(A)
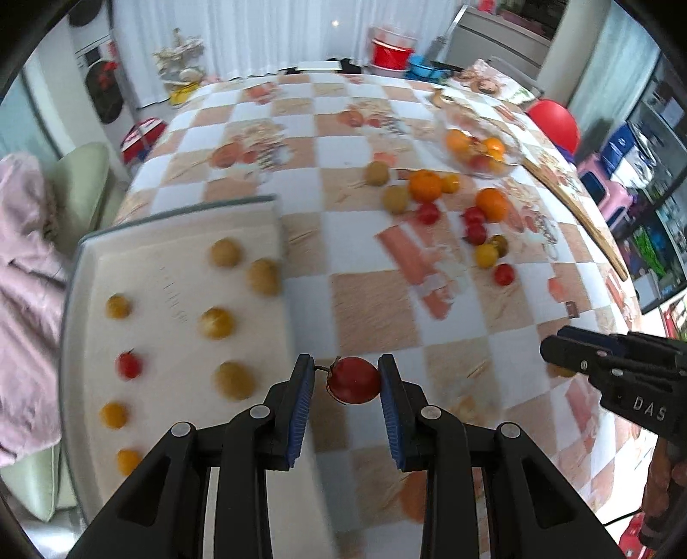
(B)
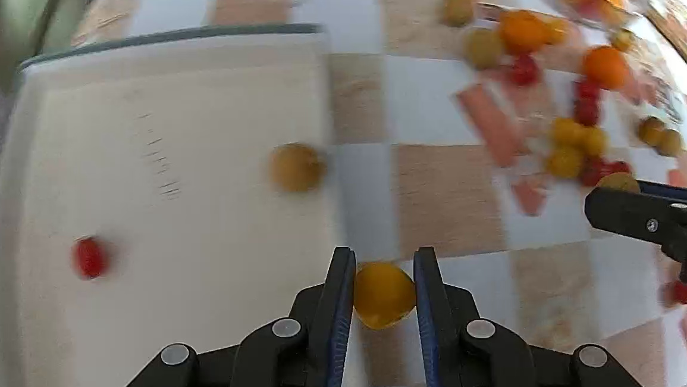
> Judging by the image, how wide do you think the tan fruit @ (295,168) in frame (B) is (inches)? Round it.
1
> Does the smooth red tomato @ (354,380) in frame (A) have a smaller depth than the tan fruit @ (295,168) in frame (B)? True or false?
True.
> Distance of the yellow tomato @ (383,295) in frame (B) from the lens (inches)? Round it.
4
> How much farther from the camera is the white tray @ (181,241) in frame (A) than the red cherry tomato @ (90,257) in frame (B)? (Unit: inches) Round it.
3
